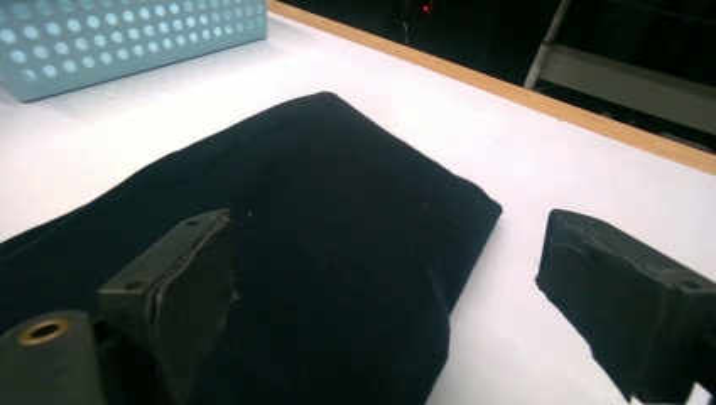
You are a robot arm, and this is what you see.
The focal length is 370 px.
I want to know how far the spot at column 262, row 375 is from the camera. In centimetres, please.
Approximately 15.3 cm
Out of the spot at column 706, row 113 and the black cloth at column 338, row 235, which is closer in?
The black cloth at column 338, row 235
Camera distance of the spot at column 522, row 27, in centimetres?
Approximately 149.3 cm
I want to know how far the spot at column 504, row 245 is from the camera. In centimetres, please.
Approximately 24.2 cm
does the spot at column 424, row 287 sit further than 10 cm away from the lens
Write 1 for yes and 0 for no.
1
